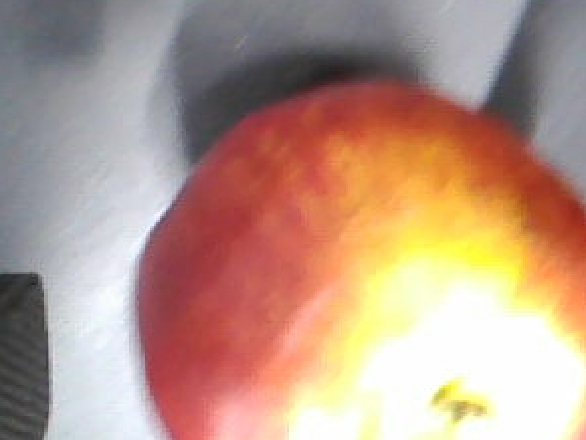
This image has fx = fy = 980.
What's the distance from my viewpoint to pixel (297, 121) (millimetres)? 158 millimetres.
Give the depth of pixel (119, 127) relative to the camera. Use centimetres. 20.2 centimetres.
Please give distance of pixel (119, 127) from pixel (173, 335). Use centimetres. 6.3 centimetres.
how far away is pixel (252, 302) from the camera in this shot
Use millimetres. 145 millimetres.
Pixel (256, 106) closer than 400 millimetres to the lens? Yes.
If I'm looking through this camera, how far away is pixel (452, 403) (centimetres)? 14.6 centimetres.
